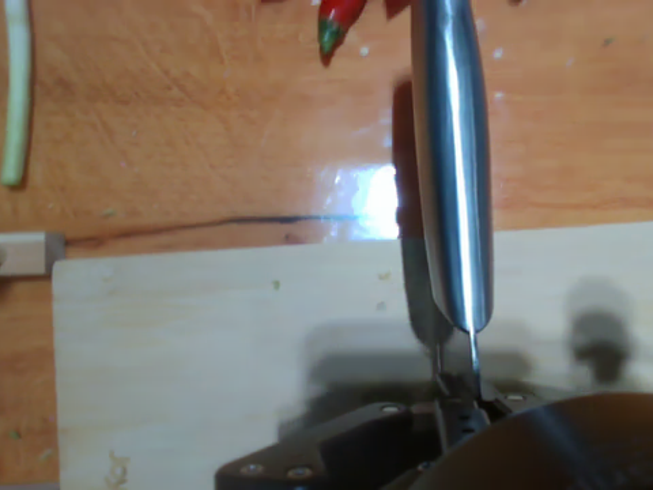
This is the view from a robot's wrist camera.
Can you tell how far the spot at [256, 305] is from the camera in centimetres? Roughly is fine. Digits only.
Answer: 27
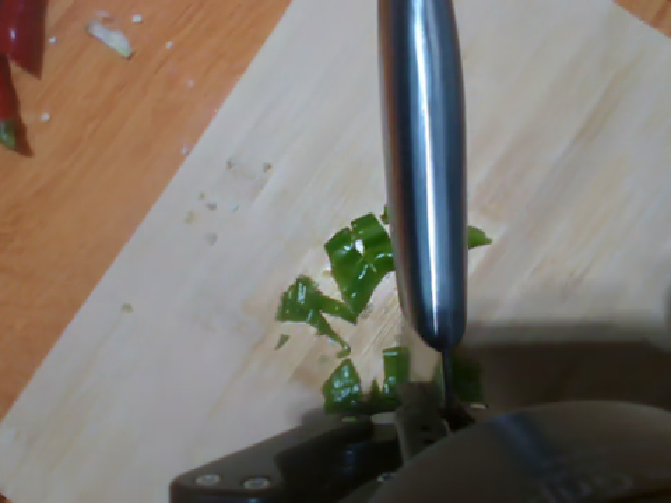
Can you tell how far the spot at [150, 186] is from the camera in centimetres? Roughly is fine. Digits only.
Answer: 29
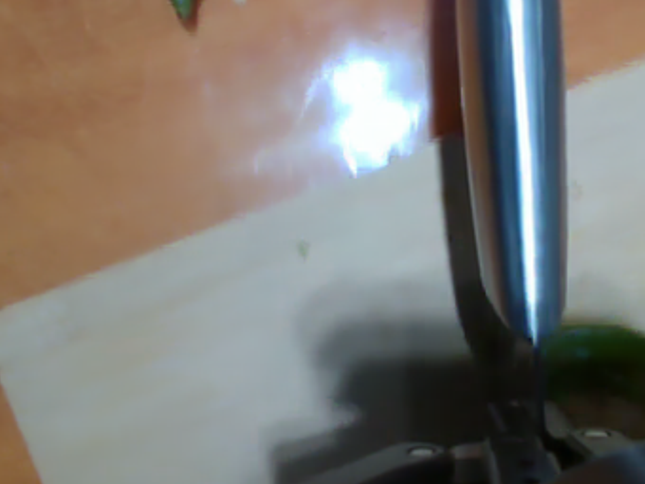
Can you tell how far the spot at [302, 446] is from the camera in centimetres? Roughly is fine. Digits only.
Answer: 27
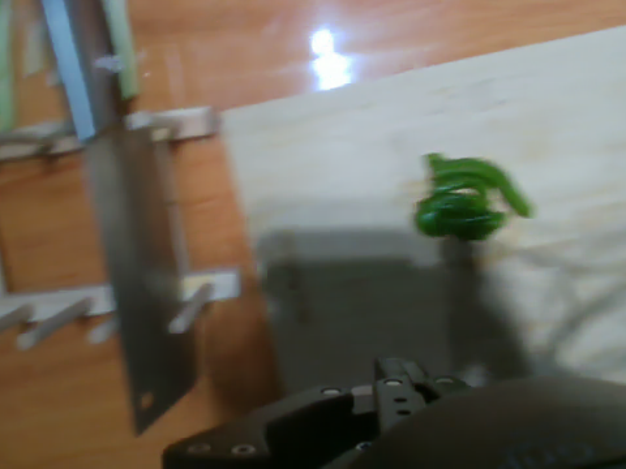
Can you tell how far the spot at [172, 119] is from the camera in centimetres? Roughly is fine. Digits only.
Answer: 39
